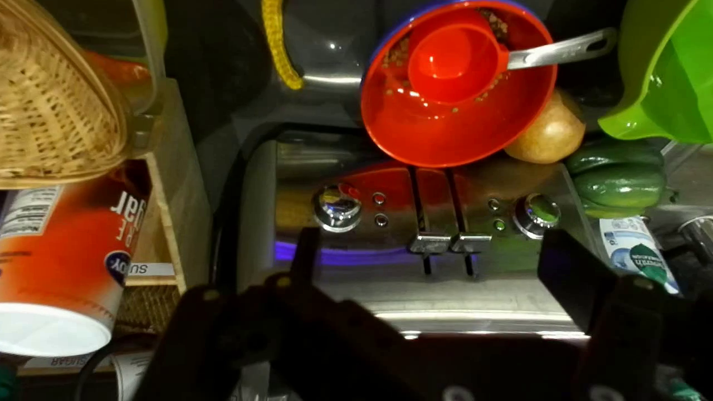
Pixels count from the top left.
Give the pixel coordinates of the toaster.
x=390, y=281
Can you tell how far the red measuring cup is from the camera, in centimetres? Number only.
30.3
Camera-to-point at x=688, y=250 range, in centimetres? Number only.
56.2
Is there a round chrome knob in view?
Yes
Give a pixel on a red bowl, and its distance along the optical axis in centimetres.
x=446, y=136, 34.4 centimetres
